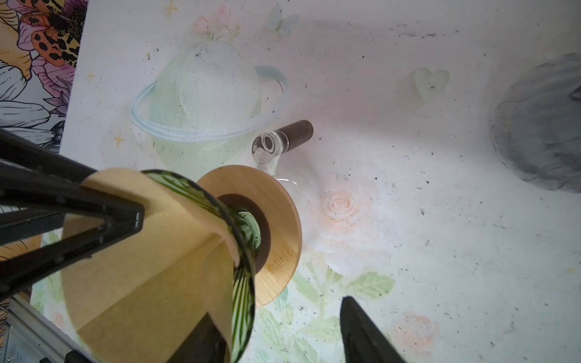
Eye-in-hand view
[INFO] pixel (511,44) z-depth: 20.1 cm
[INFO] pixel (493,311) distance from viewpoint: 20.3 cm
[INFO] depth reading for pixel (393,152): 23.0 cm
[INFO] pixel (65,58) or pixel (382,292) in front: Pixel (382,292)
